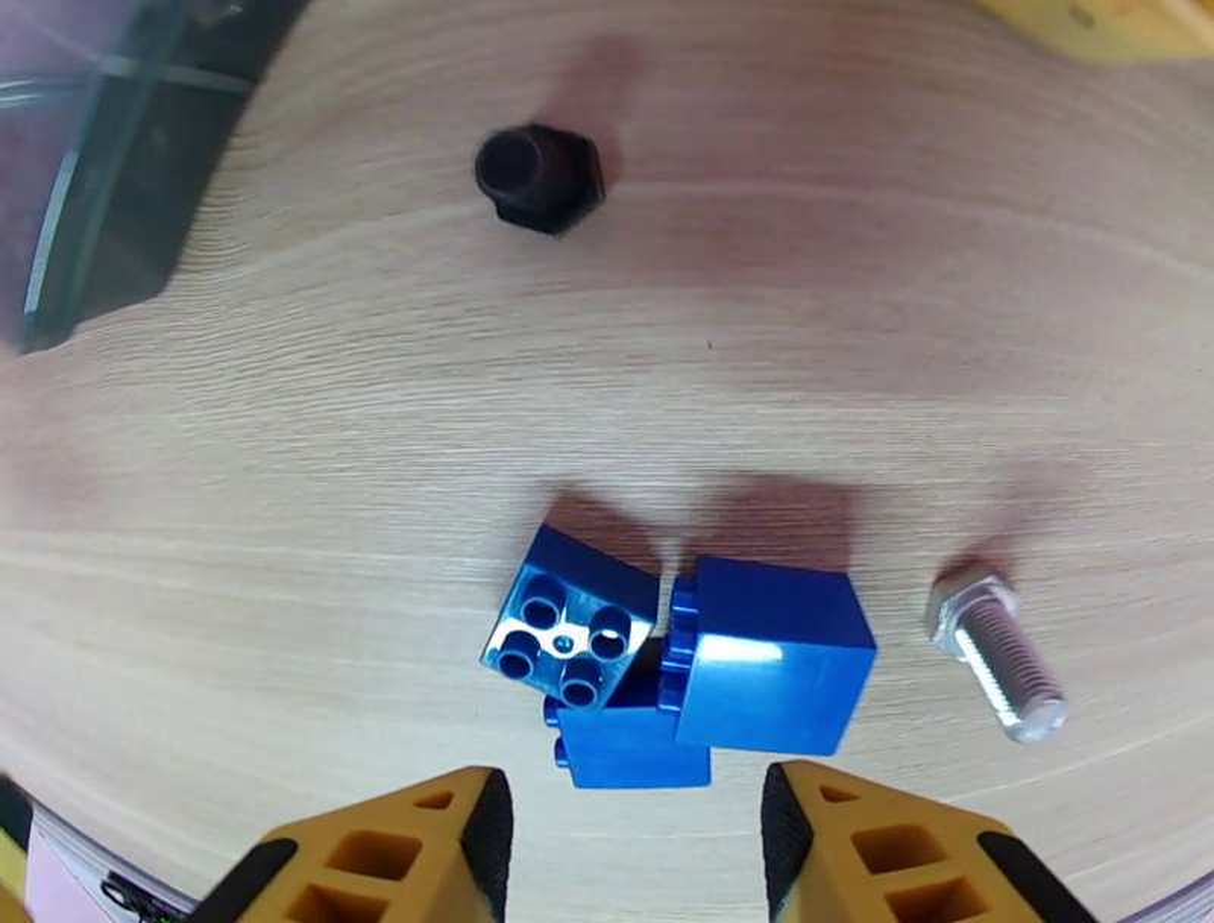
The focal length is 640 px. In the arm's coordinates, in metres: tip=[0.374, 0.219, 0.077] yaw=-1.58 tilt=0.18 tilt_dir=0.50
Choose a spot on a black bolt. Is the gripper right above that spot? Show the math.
Black bolt: at (537, 176)
Where the gripper would land: (657, 630)
Gap right in the picture ~ -0.019 m
Gap up in the picture ~ 0.091 m
Picture right, in the arm's axes = (cos(yaw), sin(yaw)) = (cos(-1.58), sin(-1.58)) = (-0.009, -1.000)
Picture up, in the arm's axes = (-sin(yaw), cos(yaw)) = (1.000, -0.009)
Move = gap right * picture right + gap up * picture up = -0.019 * (-0.009, -1.000) + 0.091 * (1.000, -0.009) = (0.091, 0.018) m
New position = tip + move = (0.374, 0.219) + (0.091, 0.018) = (0.465, 0.237) m
Length of the move = sqrt(0.091**2 + 0.018**2) = 0.093 m
Lined up (within 0.02 m)? 0.093 >= 0.02, so no
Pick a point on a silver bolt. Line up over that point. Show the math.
Silver bolt: at (996, 661)
Where the gripper would land: (657, 630)
Gap right in the picture ~ 0.078 m
Gap up in the picture ~ -0.002 m
Picture right, in the arm's axes = (cos(yaw), sin(yaw)) = (cos(-1.58), sin(-1.58)) = (-0.009, -1.000)
Picture up, in the arm's axes = (-sin(yaw), cos(yaw)) = (1.000, -0.009)
Move = gap right * picture right + gap up * picture up = 0.078 * (-0.009, -1.000) + (-0.002) * (1.000, -0.009) = (-0.003, -0.078) m
New position = tip + move = (0.374, 0.219) + (-0.003, -0.078) = (0.371, 0.141) m
Length of the move = sqrt((-0.003)**2 + (-0.078)**2) = 0.078 m
Lined up to begin with (within 0.02 m)? 0.078 >= 0.02, so no
